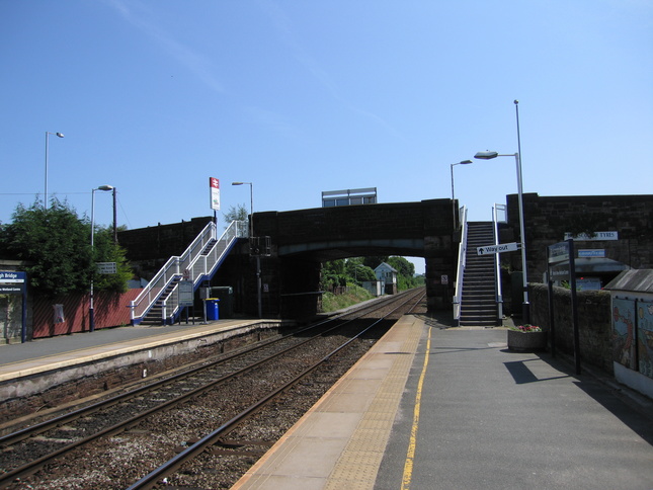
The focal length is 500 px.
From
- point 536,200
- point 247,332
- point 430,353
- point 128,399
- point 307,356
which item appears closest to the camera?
point 128,399

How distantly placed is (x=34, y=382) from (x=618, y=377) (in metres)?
11.0

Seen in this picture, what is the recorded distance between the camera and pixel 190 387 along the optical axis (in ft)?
38.2

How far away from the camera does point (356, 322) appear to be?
30.0m

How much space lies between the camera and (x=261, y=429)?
8.08 m

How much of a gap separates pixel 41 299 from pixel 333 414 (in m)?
14.8

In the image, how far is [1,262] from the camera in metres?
16.2

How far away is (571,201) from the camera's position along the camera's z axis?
83.7 ft

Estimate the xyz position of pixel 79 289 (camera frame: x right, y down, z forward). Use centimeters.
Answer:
(-973, 174, 1972)

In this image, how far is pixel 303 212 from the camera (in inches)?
1148

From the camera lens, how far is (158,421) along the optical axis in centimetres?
865

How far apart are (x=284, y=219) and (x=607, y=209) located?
1719 cm

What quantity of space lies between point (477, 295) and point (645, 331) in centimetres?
1459

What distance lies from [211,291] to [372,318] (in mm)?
10837

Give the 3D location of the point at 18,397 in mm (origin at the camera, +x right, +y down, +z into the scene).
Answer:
(-5901, 2921, 9594)

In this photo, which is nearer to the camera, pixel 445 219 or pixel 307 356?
pixel 307 356

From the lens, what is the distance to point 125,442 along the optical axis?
24.6 feet

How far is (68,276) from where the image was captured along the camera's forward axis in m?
18.2

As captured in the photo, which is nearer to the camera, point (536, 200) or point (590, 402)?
point (590, 402)

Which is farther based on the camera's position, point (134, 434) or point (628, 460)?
point (134, 434)

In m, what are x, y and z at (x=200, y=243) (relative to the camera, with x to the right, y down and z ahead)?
(-7.16, -0.09, 28.55)

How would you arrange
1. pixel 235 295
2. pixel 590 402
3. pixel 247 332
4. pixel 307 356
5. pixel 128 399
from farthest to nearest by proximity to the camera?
pixel 235 295 → pixel 247 332 → pixel 307 356 → pixel 128 399 → pixel 590 402

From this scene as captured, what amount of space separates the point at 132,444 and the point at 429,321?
16.4 metres
